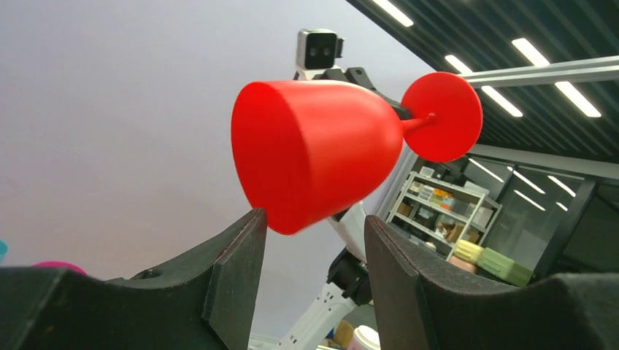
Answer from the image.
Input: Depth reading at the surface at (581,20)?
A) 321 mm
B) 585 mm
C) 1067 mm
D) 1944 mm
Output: D) 1944 mm
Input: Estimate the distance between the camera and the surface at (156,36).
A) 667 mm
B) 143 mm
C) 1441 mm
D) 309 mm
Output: A) 667 mm
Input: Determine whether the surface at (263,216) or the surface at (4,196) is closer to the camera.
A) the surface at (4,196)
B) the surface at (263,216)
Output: B) the surface at (263,216)
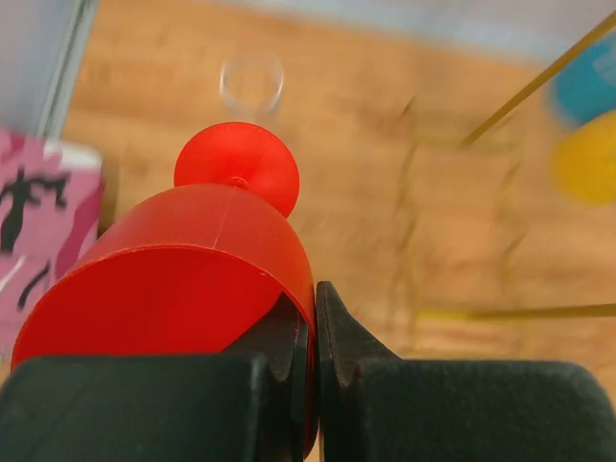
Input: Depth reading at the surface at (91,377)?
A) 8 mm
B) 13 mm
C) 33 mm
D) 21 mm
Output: C) 33 mm
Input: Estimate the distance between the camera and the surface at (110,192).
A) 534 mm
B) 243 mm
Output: A) 534 mm
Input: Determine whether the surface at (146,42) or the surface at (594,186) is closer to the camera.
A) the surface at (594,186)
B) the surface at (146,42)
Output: A) the surface at (594,186)
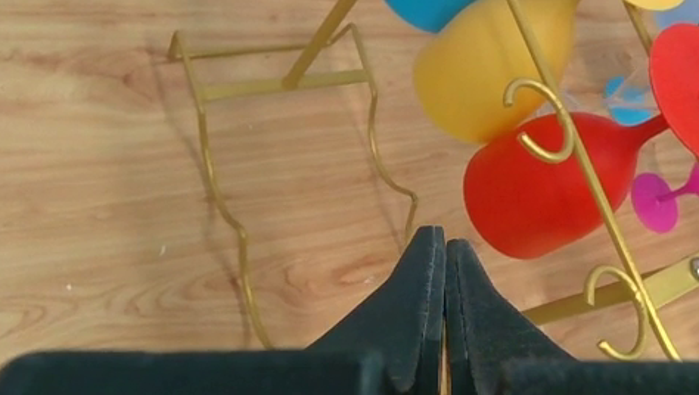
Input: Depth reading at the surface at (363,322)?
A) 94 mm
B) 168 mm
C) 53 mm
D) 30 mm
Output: A) 94 mm
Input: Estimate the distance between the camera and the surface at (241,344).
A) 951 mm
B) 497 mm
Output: B) 497 mm
